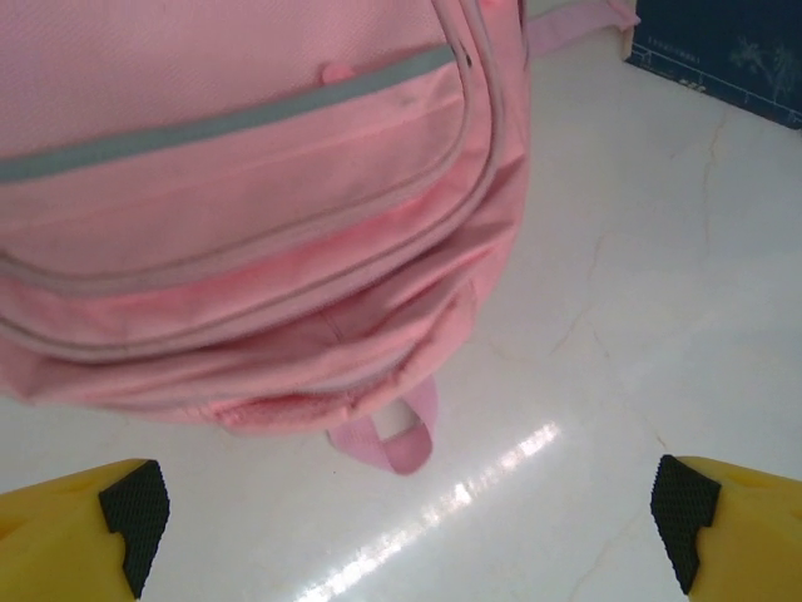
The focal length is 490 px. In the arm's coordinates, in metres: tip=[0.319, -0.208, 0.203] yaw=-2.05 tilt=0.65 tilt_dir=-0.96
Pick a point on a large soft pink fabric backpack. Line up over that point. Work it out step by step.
Large soft pink fabric backpack: pixel (263, 197)
Where the gripper would land: (311, 415)
Gap right in the image ≈ -0.024 m
Gap up in the image ≈ 0.091 m
Image right, in the arm's axes = (cos(yaw), sin(yaw)) = (cos(-2.05), sin(-2.05)) = (-0.461, -0.887)
Image up, in the arm's axes = (-sin(yaw), cos(yaw)) = (0.887, -0.461)
Move = gap right * image right + gap up * image up = -0.024 * (-0.461, -0.887) + 0.091 * (0.887, -0.461) = (0.092, -0.021) m
New position = tip + move = (0.319, -0.208) + (0.092, -0.021) = (0.411, -0.229) m
Distance to move = sqrt(0.092^2 + (-0.021)^2) = 0.094 m
Lined up to begin with (within 0.02 m)? 0.094 >= 0.02, so no
